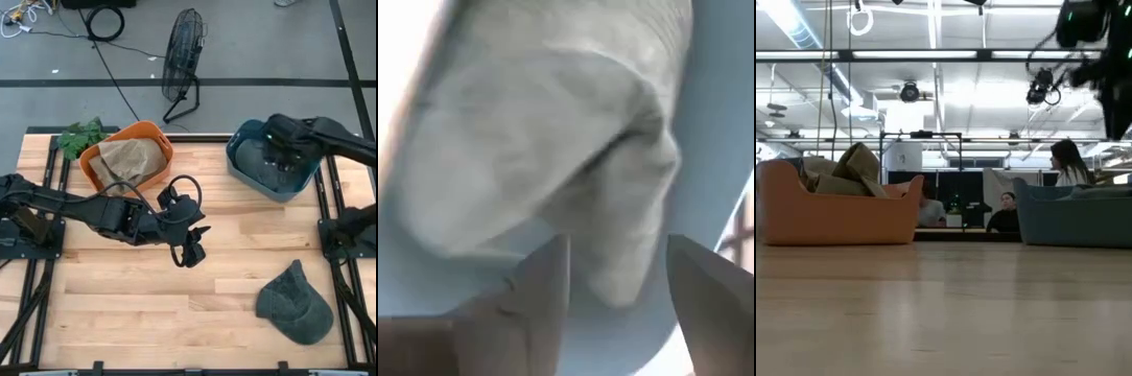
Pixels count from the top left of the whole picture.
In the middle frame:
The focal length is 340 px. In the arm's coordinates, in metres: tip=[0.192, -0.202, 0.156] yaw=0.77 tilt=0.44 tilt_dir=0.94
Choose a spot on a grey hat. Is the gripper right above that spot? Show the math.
Grey hat: pixel (541, 156)
Spot straight below the gripper: (551, 190)
Gap right in the picture ≈ -0.005 m
Gap up in the picture ≈ 0.017 m
Picture right, in the arm's axes = (cos(yaw), sin(yaw)) = (cos(0.77), sin(0.77)) = (0.718, 0.696)
Picture up, in the arm's axes = (-sin(yaw), cos(yaw)) = (-0.696, 0.718)
Move = gap right * picture right + gap up * picture up = -0.005 * (0.718, 0.696) + 0.017 * (-0.696, 0.718) = (-0.015, 0.009) m
New position = tip + move = (0.192, -0.202) + (-0.015, 0.009) = (0.177, -0.193) m
Distance to move = sqrt((-0.015)^2 + 0.009^2) = 0.017 m
Lined up (within 0.02 m)? 0.017 < 0.02, so yes
